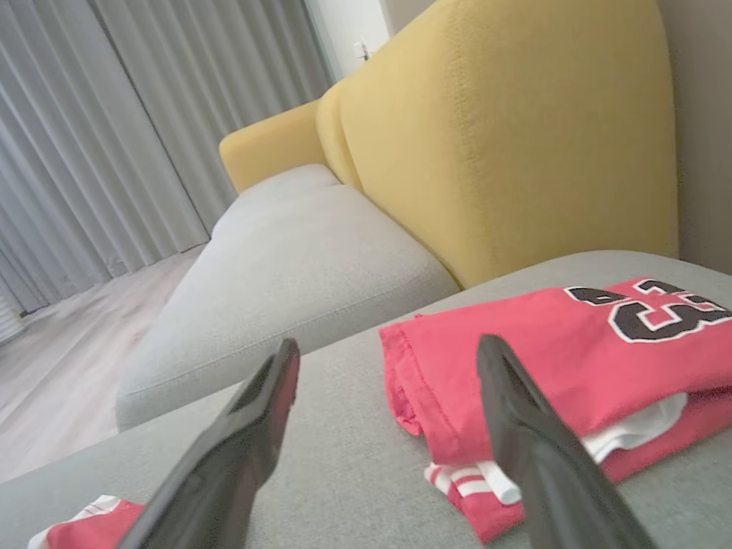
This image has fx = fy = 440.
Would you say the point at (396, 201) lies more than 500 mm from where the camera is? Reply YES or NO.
YES
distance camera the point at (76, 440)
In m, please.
1.301 m
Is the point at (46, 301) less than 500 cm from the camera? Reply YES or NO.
YES
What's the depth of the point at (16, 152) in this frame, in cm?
334.0 cm
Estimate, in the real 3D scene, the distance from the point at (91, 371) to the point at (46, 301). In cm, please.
242.3 cm
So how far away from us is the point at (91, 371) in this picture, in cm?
181.5 cm
